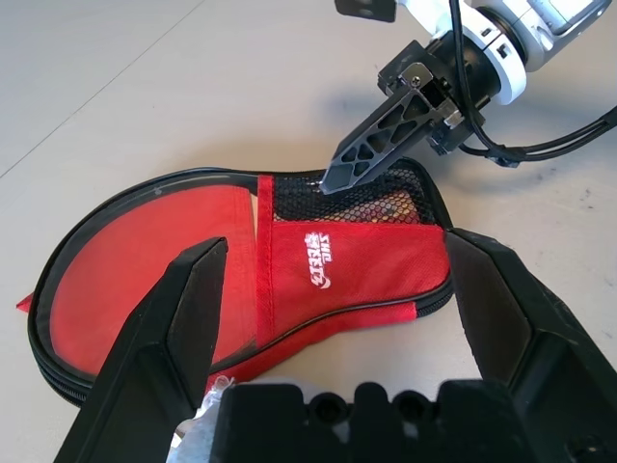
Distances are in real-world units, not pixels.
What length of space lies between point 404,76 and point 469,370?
0.171 m

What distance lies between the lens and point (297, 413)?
0.064 m

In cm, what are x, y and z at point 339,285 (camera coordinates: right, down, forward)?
(2.0, 3.3, 24.1)

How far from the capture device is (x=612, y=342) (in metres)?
0.211

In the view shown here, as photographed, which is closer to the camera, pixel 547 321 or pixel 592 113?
pixel 547 321

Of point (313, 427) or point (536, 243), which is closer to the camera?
point (313, 427)

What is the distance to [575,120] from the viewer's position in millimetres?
331

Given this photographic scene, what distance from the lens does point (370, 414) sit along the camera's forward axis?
0.205 feet

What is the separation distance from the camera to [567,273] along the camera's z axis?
24.1cm

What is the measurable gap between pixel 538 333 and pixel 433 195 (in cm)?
20.9

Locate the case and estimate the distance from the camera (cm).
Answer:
(146,281), 27.3 cm

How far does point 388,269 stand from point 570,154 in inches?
7.64

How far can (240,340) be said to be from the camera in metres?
0.229

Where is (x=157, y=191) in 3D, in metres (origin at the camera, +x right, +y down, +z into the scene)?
(-0.129, -0.036, 0.325)

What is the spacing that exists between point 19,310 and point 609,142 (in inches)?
18.84

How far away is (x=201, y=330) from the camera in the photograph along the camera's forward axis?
0.099 m

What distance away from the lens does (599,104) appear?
340 millimetres
